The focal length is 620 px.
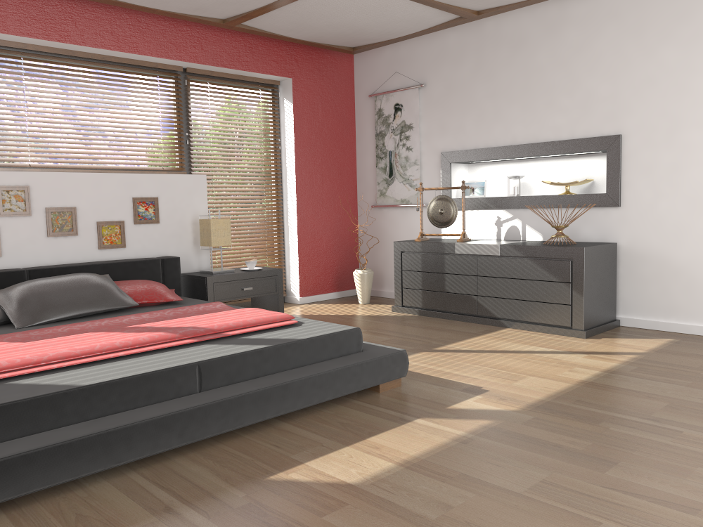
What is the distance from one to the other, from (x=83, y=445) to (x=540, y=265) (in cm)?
322

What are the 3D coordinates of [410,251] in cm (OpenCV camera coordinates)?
(49, -10, 521)

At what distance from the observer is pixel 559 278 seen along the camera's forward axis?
167 inches

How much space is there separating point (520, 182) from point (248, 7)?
2.57 meters

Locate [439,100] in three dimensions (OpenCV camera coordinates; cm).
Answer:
(78, -145, 554)

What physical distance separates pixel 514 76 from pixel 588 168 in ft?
3.08

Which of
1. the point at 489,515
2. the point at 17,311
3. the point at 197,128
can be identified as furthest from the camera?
the point at 197,128

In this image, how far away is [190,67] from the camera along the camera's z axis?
205 inches

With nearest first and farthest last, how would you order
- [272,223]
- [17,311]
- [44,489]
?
[44,489], [17,311], [272,223]

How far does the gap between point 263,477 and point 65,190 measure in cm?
302

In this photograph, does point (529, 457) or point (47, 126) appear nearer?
point (529, 457)

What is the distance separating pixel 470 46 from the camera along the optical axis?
525 cm

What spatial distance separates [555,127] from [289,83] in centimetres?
243

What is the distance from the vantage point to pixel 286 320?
3.24 m

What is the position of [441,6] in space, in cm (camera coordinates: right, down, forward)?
(67, -189, 459)

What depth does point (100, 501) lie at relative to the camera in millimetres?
1988

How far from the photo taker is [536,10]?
4799 millimetres

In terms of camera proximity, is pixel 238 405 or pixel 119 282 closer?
pixel 238 405

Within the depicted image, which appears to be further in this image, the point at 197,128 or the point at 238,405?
the point at 197,128

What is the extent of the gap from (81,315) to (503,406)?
239 centimetres

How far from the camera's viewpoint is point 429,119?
5.64m

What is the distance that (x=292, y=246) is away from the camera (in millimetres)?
5948

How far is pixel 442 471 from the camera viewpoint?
214cm
